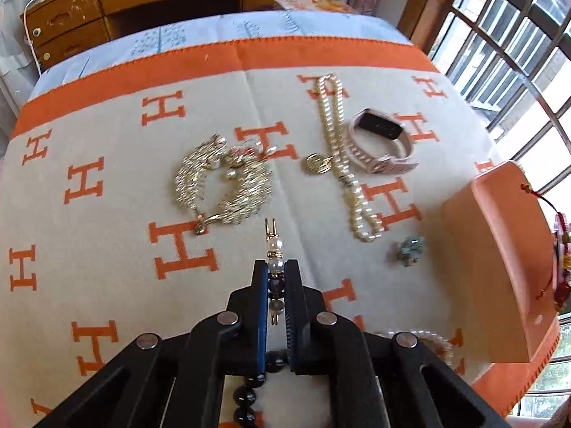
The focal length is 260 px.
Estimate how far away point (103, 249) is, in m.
0.17
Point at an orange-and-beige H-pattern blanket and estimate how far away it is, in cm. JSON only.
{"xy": [96, 256], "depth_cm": 16.7}
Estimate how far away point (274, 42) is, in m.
0.30
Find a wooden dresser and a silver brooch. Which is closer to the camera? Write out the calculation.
Wooden dresser: at (86, 20), depth ≈ 55.3 cm
Silver brooch: at (247, 166), depth ≈ 20.8 cm
Comparison: 20.8 < 55.3
Closer to the camera: silver brooch
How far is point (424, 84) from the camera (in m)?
0.29
